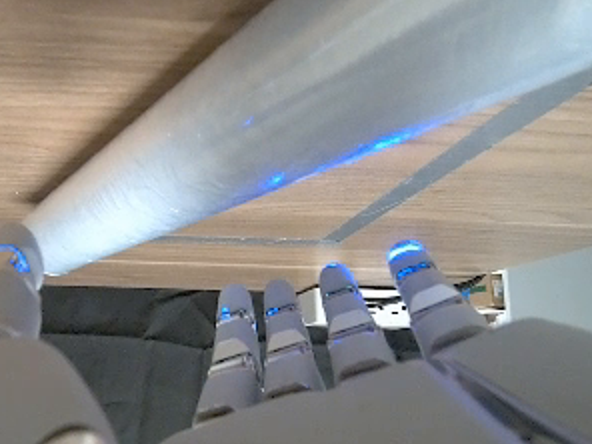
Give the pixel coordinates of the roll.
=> column 367, row 71
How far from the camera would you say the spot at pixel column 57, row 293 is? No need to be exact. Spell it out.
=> Sixty-two centimetres.
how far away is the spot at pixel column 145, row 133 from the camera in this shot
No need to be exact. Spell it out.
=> Sixteen centimetres.
